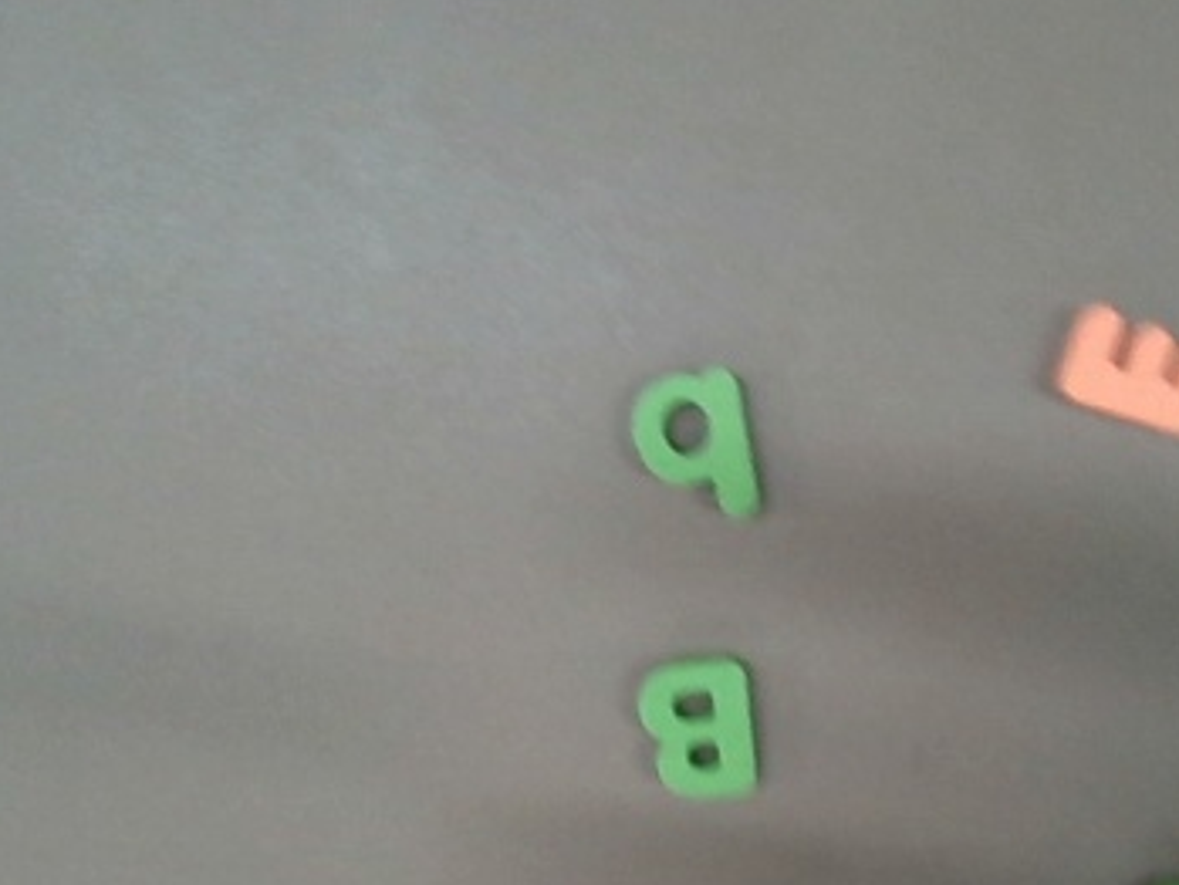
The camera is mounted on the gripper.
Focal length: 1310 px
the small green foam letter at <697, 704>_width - 2.3cm
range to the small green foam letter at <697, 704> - 30.4cm
